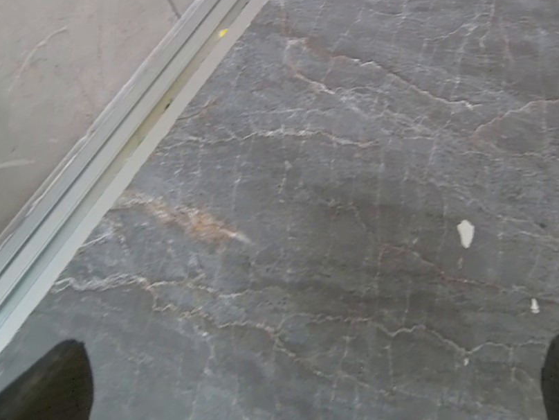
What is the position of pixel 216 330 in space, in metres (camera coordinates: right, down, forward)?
(-0.025, 0.043, 0.206)

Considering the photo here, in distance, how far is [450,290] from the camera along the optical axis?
0.19 meters

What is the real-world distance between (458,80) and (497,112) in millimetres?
24

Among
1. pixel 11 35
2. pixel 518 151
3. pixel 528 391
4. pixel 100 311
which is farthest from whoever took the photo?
pixel 11 35

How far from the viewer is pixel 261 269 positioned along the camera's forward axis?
209 mm

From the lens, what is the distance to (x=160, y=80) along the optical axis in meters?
0.32

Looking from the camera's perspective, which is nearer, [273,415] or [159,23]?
[273,415]

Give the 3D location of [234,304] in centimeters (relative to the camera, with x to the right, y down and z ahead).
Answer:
(-1.8, 3.4, 20.7)

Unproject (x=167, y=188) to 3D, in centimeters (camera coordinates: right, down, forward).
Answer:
(-5.3, -1.2, 23.2)

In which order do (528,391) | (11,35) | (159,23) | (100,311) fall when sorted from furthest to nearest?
(159,23) → (11,35) → (100,311) → (528,391)

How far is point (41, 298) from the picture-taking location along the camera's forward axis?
0.23 meters

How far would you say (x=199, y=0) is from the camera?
1.105 ft

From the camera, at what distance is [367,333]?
191mm

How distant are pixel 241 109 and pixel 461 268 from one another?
0.13m

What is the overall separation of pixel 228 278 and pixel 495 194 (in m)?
0.12

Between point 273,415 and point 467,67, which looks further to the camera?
point 467,67

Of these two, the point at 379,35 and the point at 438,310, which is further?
the point at 379,35

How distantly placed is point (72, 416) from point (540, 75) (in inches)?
8.43

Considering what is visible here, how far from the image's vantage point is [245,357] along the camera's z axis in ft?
0.65

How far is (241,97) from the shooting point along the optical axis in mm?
239

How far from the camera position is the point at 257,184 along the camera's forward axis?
222 mm

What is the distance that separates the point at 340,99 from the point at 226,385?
0.414 feet

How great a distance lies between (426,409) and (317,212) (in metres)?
0.08
